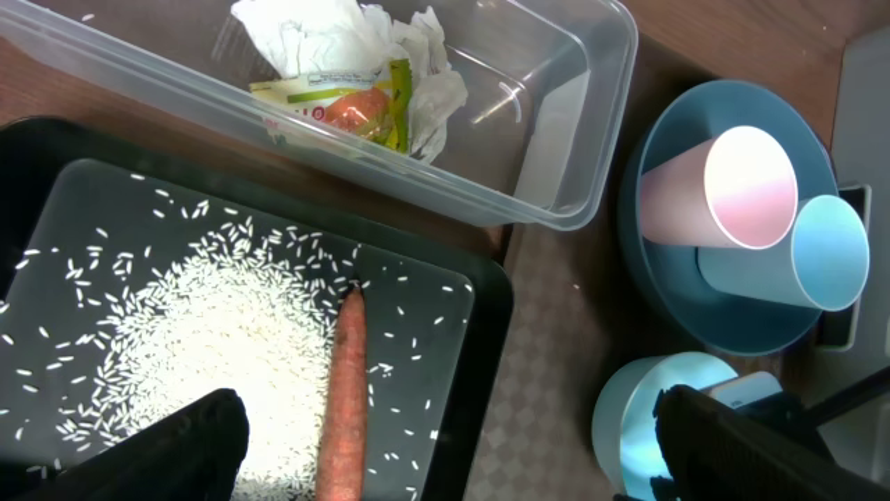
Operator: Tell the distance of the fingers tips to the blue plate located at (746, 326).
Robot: It's 0.338m.
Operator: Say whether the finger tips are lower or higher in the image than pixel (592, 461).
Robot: The finger tips are higher in the image.
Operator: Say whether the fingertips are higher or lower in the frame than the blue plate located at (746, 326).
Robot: The fingertips are lower in the frame.
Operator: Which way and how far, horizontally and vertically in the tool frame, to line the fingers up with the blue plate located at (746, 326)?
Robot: Move the gripper 0.228m to the right and 0.130m down.
